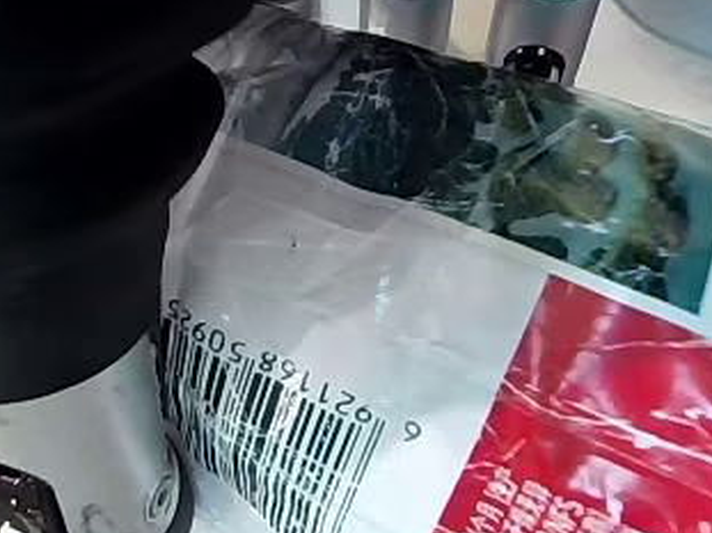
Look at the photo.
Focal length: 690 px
- depth of the bottle at (532, 369): 3 inches
- depth of the spot at (367, 204): 3 inches
- depth of the spot at (21, 504): 3 inches
- depth of the spot at (658, 181): 3 inches
- depth of the spot at (225, 191): 4 inches
